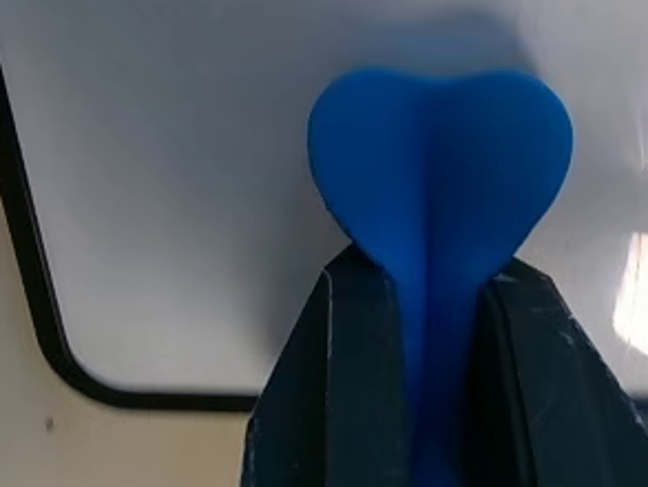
Need depth of the point at 208,29 from the camera. [centimeters] Leave out the unit.
=> 11.9
Does the point at 315,125 lie beyond 7 cm of the camera? Answer yes or no.
=> Yes
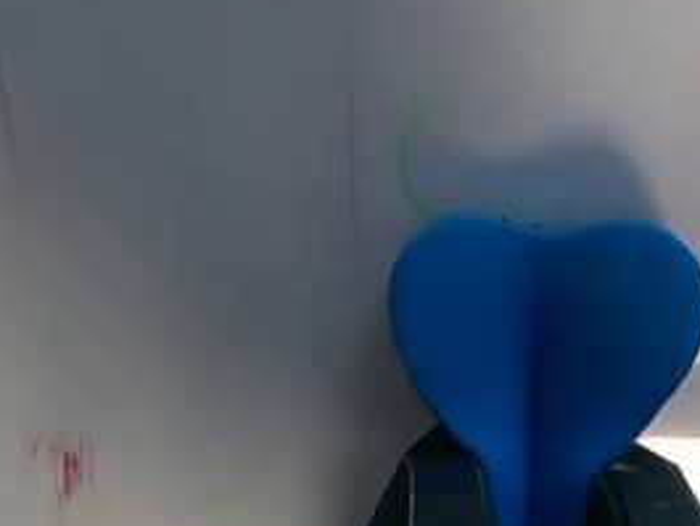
Need depth of the point at 537,75 from the camera. [centimeters] Leave out the unit.
=> 11.4
Does the point at 529,241 lie beyond 20 cm of the camera? Answer yes or no.
=> No
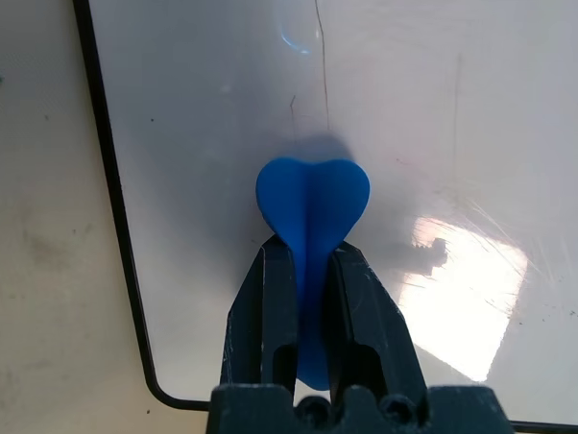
Need depth of the point at 560,207 from the camera. [centimeters] Leave out the unit.
=> 12.1
Does the point at 24,386 lie beyond 30 cm of the camera? Answer yes or no.
=> No
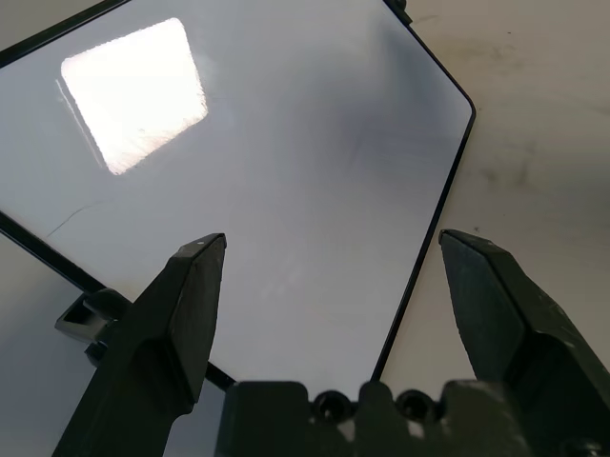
Need depth of the point at 54,249 from the camera. [centimeters] Leave out the unit.
=> 13.9
Does the point at 534,65 lie beyond 10 cm of the camera? Answer yes or no.
=> Yes
